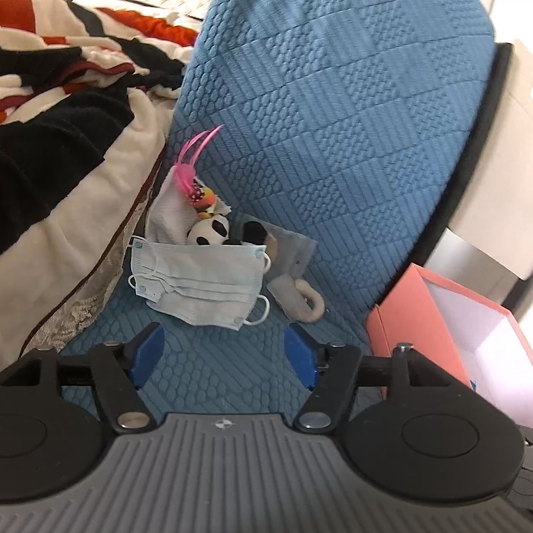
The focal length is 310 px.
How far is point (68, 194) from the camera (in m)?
0.213
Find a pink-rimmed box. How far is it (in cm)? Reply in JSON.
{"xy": [458, 328], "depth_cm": 42.3}
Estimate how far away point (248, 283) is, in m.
0.314
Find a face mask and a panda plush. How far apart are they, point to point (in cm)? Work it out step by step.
Face mask: pixel (203, 285), depth ~ 34.0 cm
Panda plush: pixel (212, 230), depth ~ 36.5 cm
Gap across the image ~ 6.4 cm
Depth gap = 36.5 - 34.0 = 2.5 cm
Distance = sqrt(gap across the image**2 + depth gap**2) = sqrt(6.4**2 + 2.5**2) = 6.9 cm
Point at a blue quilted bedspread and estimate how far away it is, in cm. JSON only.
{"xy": [347, 106], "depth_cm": 30.8}
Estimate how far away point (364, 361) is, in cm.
9.3
